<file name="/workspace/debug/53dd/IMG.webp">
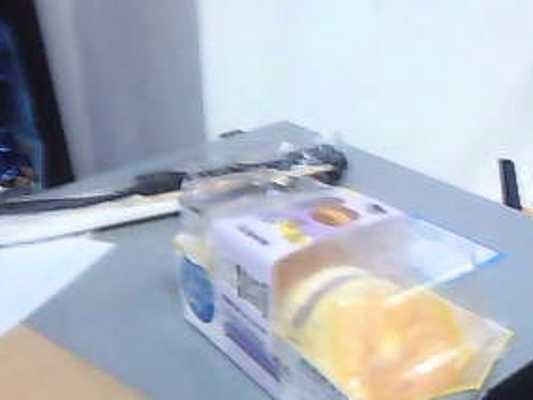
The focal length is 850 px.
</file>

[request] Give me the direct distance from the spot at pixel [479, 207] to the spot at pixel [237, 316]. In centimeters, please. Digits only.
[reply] 20.3
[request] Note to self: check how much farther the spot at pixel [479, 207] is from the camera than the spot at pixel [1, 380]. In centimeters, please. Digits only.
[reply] 13.5
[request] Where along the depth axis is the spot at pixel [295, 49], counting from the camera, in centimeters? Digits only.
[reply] 73.4
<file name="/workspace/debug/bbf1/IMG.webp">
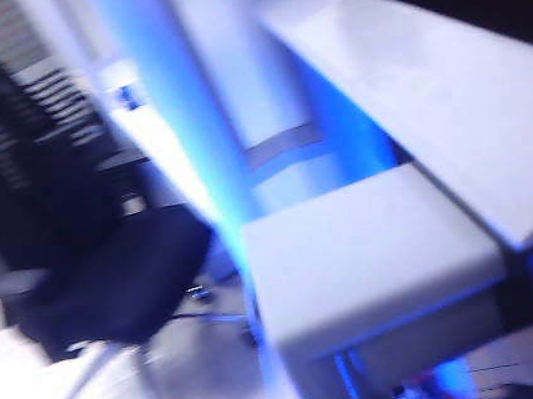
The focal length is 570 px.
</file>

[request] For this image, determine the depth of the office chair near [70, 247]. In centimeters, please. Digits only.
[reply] 143.3
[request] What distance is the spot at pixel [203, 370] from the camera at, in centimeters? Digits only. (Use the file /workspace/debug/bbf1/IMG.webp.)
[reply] 160.2
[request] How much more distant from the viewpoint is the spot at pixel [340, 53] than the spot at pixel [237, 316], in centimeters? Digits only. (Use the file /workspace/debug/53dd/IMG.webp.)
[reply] 45.6
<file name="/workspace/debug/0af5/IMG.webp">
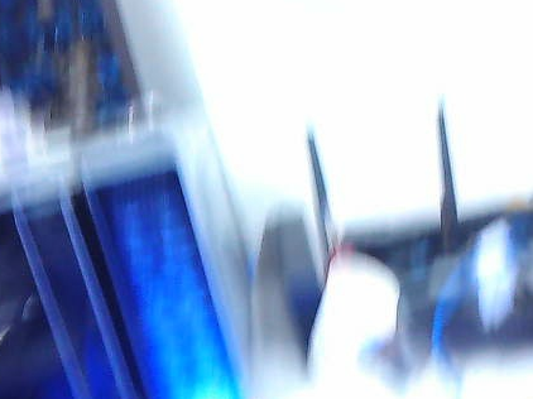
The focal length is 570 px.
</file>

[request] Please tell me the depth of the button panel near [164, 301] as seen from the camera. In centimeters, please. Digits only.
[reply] 49.0
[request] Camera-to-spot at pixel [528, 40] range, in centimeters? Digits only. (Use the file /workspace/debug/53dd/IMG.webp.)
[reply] 96.8
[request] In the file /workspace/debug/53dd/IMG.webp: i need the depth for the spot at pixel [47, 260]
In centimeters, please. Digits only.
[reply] 41.9
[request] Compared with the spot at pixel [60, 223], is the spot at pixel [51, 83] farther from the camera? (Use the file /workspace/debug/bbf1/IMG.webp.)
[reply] Yes.
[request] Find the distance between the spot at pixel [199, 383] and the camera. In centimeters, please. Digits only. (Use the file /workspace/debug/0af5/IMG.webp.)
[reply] 50.8
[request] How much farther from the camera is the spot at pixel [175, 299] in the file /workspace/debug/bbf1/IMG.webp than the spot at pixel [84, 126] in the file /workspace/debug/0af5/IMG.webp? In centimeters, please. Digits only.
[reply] 41.1
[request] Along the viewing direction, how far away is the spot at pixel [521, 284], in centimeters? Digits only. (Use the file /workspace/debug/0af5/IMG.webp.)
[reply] 55.4
